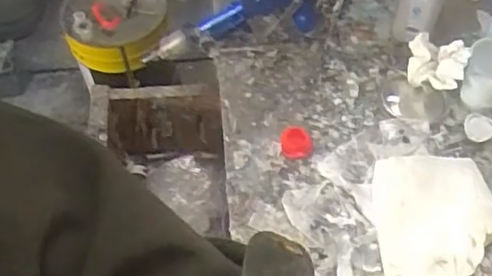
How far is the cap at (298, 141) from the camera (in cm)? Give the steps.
Opposite edges: (296, 126), (296, 159)
True size ≈ 4.3 cm
Size in pixels = 159 - 126 = 33 px
Focal length ≈ 590 px
Distance from the camera = focal length * true size / size in pixels = 590 * 4.3 / 33 = 76.9 cm
